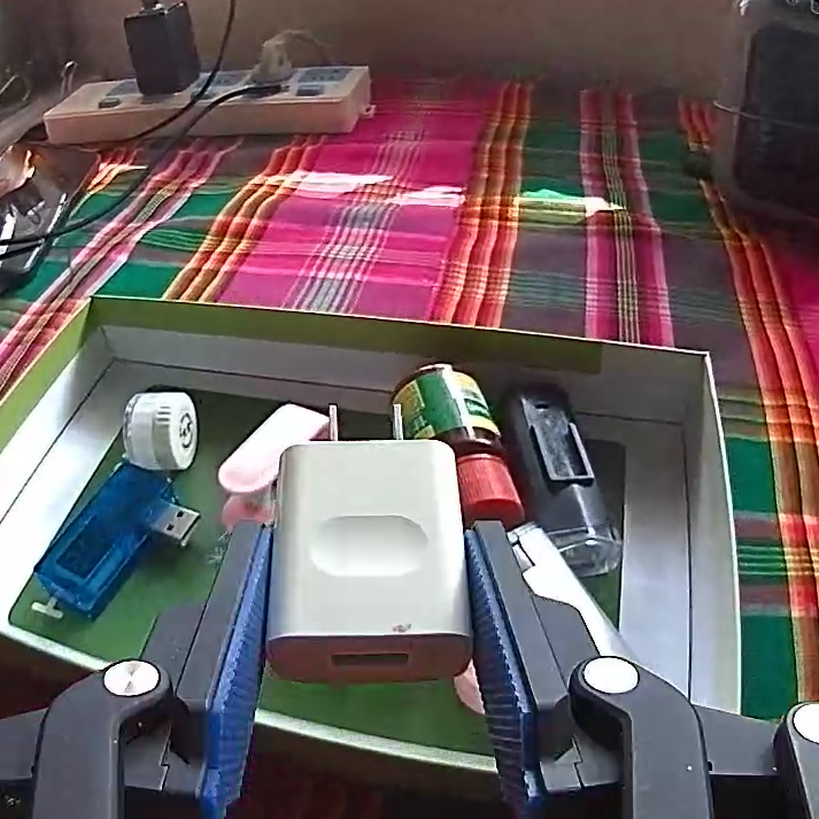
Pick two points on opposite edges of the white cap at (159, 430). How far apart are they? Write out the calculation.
Actual size ≈ 2.7 cm
Opposite edges: (159, 392), (159, 472)
Apparent size = 472 - 392 = 80 px
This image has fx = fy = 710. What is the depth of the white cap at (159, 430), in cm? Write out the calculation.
Distance from the camera = focal length × actual size / apparent size = 710 × 2.7 / 80 = 24.0 cm
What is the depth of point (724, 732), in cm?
6.8
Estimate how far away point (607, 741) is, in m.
0.071
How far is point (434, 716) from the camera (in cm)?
17.2
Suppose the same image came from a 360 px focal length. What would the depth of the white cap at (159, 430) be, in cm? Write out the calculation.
Distance from the camera = focal length × actual size / apparent size = 360 × 2.7 / 80 = 12.2 cm
